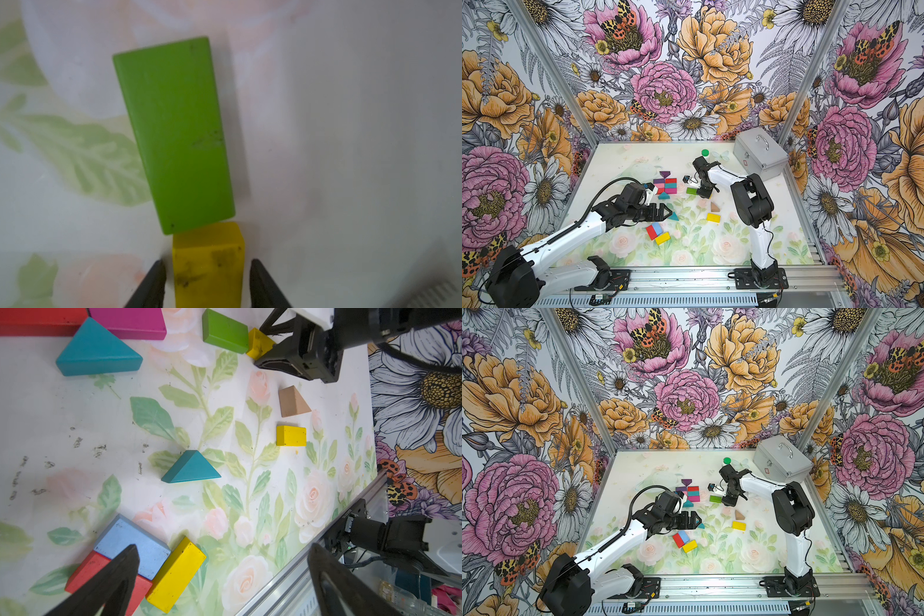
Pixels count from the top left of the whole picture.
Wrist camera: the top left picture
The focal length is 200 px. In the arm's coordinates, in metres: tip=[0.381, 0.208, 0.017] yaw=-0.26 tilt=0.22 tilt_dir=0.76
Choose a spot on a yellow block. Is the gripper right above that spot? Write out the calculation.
Yellow block: at (208, 276)
Spot straight below the gripper: (208, 267)
Error right in the image ≈ -0.001 m
Error up in the image ≈ 0.004 m
Image right, in the arm's axes = (cos(yaw), sin(yaw)) = (cos(-0.26), sin(-0.26)) = (0.966, -0.257)
Image up, in the arm's axes = (-sin(yaw), cos(yaw)) = (0.257, 0.966)
Move = error right × image right + error up × image up = -0.001 × (0.966, -0.257) + 0.004 × (0.257, 0.966) = (0.000, 0.004) m
Target = tip + move = (0.381, 0.208) + (0.000, 0.004) = (0.381, 0.212) m
Distance to move = √(0.000² + 0.004²) = 0.004 m
Lined up (within 0.02 m)? 0.004 < 0.02, so yes
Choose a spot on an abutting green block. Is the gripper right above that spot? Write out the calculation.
Abutting green block: at (174, 136)
Spot straight below the gripper: (208, 267)
Error right in the image ≈ -0.014 m
Error up in the image ≈ 0.060 m
Image right, in the arm's axes = (cos(yaw), sin(yaw)) = (cos(-0.26), sin(-0.26)) = (0.966, -0.257)
Image up, in the arm's axes = (-sin(yaw), cos(yaw)) = (0.257, 0.966)
Move = error right × image right + error up × image up = -0.014 × (0.966, -0.257) + 0.060 × (0.257, 0.966) = (0.002, 0.062) m
Target = tip + move = (0.381, 0.208) + (0.002, 0.062) = (0.383, 0.270) m
Distance to move = √(0.002² + 0.062²) = 0.062 m
Lined up (within 0.02 m)? 0.062 ≥ 0.02, so no
